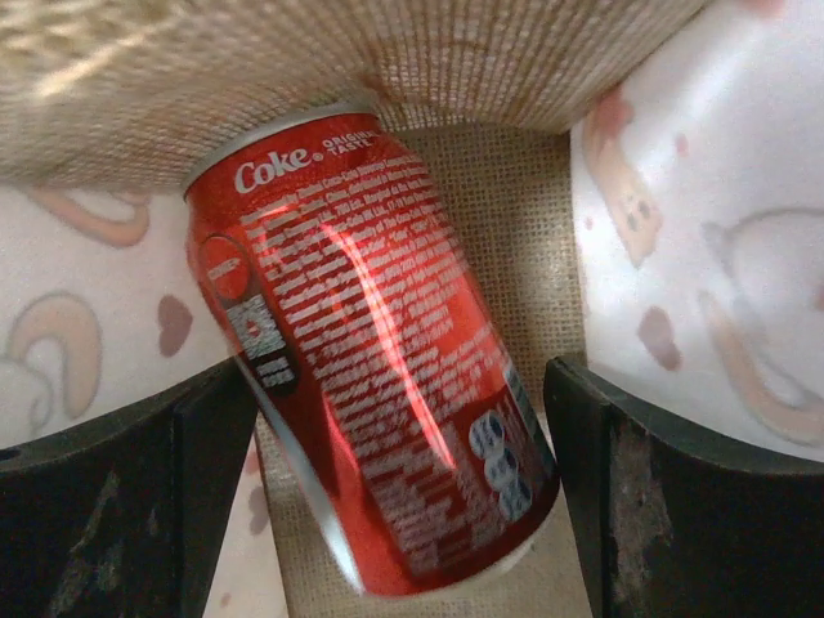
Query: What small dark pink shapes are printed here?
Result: hearts
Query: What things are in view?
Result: Coke can, patterned white fabric, beige woven fabric, black gripper fingers
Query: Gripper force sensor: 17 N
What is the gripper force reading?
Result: The gripper force reading is 17 N.
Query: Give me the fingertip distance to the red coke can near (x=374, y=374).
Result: 44 millimetres away.
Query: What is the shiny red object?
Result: a Coke can
